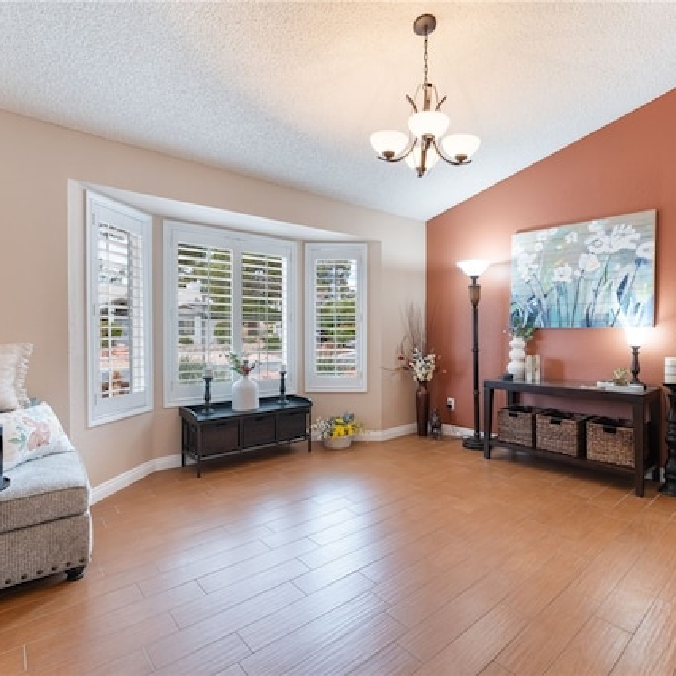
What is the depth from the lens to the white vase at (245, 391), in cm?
392.8
